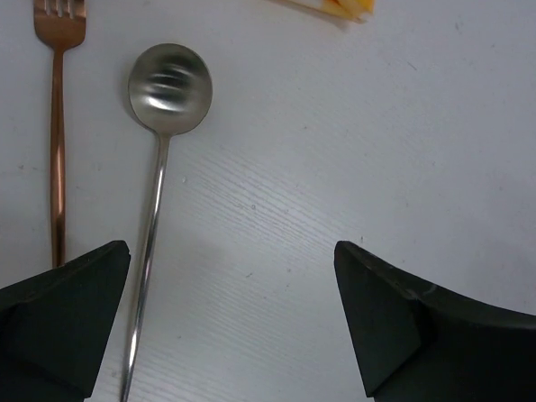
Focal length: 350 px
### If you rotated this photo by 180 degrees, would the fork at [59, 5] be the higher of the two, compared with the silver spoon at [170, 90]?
no

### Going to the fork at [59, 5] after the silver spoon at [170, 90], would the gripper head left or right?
left

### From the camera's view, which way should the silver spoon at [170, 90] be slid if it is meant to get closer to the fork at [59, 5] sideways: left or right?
left

